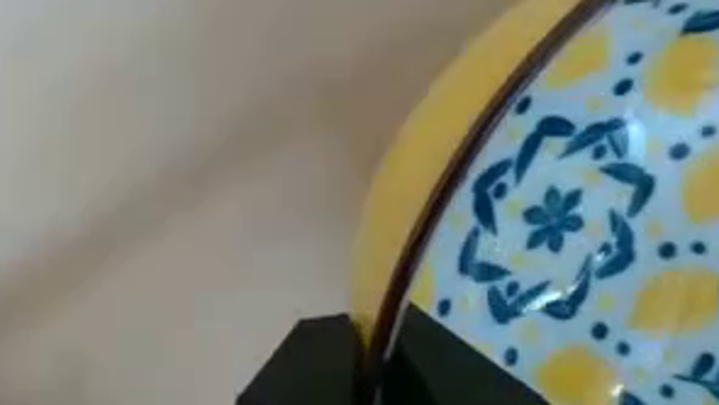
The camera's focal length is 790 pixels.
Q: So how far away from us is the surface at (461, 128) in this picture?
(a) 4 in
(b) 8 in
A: (a)
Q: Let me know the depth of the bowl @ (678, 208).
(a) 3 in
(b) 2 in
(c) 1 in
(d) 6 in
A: (d)
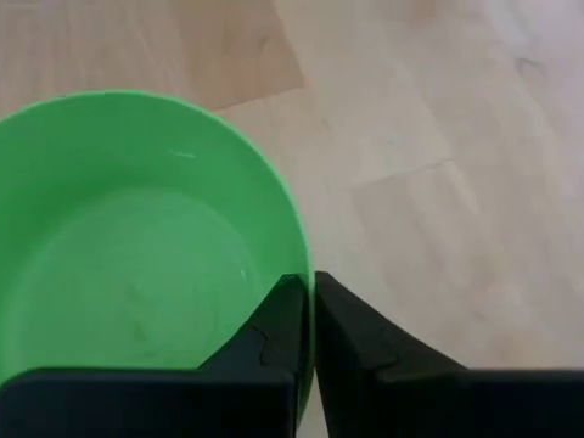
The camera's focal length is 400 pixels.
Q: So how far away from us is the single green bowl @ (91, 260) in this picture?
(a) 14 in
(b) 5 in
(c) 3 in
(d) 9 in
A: (b)
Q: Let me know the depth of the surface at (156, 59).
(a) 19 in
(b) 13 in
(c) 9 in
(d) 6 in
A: (c)
